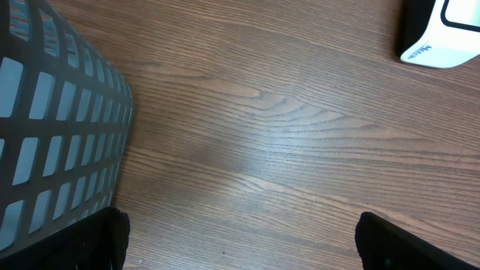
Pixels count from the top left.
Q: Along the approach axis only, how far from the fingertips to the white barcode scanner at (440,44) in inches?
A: About 10.2 inches.
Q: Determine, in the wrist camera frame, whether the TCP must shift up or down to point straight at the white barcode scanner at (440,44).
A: Up.
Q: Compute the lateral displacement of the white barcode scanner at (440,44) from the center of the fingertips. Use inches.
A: Right 10.1 inches.
